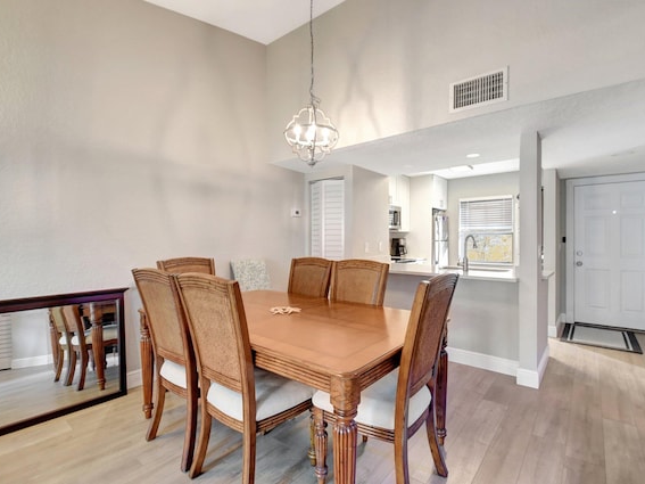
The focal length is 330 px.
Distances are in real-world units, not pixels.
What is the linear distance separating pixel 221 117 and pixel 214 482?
318 centimetres

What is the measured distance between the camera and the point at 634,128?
2589mm

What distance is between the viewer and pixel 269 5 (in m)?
3.19

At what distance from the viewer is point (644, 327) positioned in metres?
4.23

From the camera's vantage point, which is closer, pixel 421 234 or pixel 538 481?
pixel 538 481

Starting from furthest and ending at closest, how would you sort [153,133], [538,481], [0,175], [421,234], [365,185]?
[421,234]
[365,185]
[153,133]
[0,175]
[538,481]

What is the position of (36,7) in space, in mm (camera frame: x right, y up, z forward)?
(-2113, 1736, 2471)

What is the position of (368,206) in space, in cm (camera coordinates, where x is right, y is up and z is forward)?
(60, 46, 431)

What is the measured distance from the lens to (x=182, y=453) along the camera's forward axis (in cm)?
189

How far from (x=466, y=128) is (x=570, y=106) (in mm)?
674

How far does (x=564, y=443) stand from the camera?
1.97m

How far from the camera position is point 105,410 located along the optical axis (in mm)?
2504

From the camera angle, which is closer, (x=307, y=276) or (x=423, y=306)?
(x=423, y=306)

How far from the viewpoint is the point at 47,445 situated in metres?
2.08

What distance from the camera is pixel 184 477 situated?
1.74 meters

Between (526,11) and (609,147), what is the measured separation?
1.90 m

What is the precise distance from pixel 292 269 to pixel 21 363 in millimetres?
2110

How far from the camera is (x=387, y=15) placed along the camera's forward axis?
2.82m

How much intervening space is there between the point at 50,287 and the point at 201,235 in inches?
49.3

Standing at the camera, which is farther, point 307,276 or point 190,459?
point 307,276

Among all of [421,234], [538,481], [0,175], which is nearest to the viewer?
[538,481]

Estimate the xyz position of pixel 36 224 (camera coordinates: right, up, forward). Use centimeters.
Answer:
(-210, 13, 246)

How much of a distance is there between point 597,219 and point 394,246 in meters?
2.88
